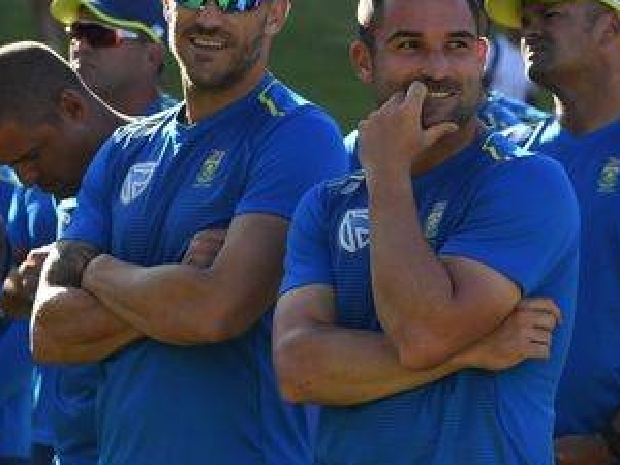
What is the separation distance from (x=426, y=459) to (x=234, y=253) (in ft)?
2.62

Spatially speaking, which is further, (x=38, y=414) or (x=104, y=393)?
(x=38, y=414)

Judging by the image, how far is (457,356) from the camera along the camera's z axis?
5.20m

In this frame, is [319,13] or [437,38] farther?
[319,13]

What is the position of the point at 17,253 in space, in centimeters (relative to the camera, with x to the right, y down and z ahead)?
(-95, 7, 831)

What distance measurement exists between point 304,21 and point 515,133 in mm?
19168

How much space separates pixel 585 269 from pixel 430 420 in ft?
5.31

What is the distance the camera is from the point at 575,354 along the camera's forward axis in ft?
22.1

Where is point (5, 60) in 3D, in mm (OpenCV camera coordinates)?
(-802, -452, 6735)

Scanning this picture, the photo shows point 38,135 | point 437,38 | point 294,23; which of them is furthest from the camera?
point 294,23

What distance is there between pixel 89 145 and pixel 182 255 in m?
0.91

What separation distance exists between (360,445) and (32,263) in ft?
5.75

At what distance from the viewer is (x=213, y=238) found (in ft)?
19.2

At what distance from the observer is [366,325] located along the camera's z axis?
5416 millimetres

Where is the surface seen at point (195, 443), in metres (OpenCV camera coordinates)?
(-0.27, 0.49, 5.92)

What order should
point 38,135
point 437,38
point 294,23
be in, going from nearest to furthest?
point 437,38 → point 38,135 → point 294,23

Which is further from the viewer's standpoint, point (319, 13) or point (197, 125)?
point (319, 13)

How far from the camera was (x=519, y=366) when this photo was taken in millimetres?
5300

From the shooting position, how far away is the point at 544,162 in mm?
5411

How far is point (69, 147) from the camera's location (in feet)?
22.0

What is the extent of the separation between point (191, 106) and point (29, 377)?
9.54 feet

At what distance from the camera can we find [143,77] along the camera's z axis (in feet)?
26.7

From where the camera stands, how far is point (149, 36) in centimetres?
821
